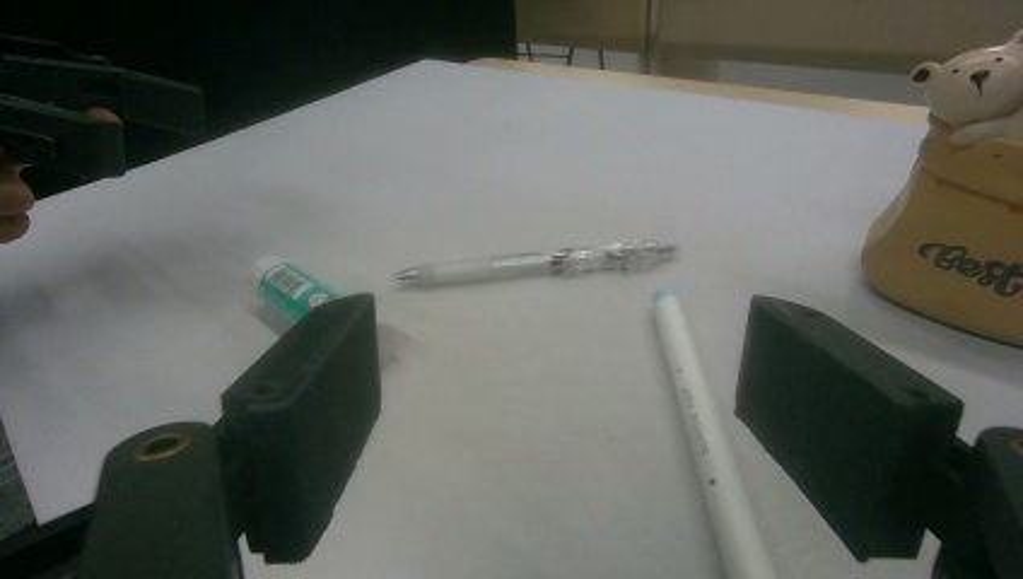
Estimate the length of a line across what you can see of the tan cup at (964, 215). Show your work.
Physical span ~ 7.2 cm
Edges: (936, 318), (985, 142)
Span in the image = sqrt((985 - 936)**2 + (318 - 142)**2) = 183 px
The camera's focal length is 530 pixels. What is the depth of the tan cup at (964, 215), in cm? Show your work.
Depth = focal length * physical span / span in the image = 530 * 7.2 / 183 = 20.9 cm
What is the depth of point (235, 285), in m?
0.299
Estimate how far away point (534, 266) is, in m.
0.275
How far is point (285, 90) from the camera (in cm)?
97.0
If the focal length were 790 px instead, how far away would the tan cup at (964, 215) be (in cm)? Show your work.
Depth = focal length * physical span / span in the image = 790 * 7.2 / 183 = 31.1 cm
